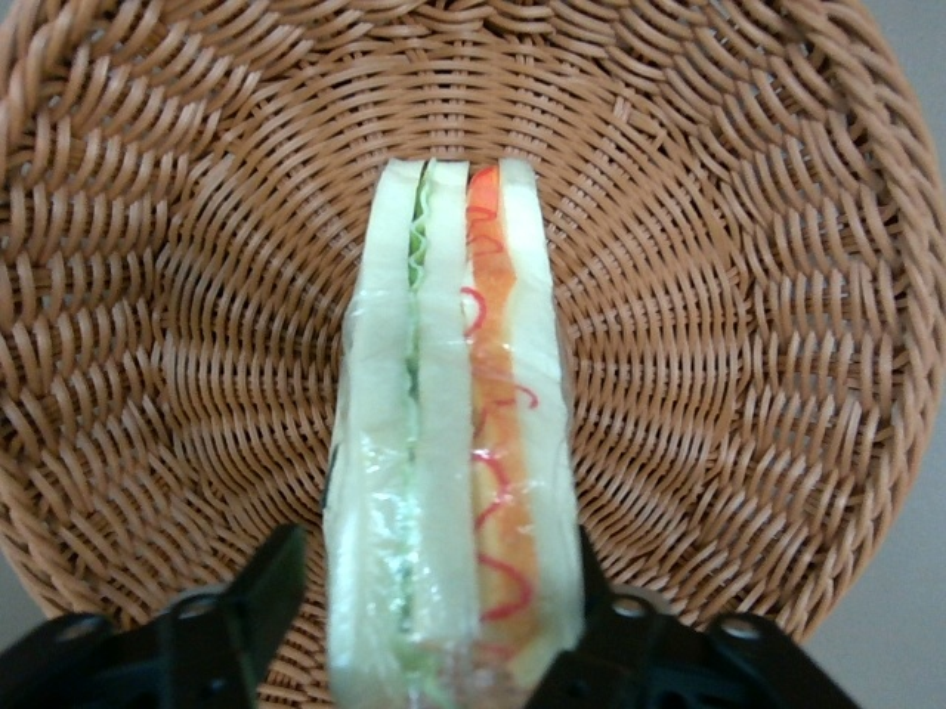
How far is the basket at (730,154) beyond where the jaws currently end, along the gripper axis?
1.8 inches

What two moves in the plane normal to the approach direction would put the TCP in line with the basket?
right by 3.8 inches, up by 4.5 inches

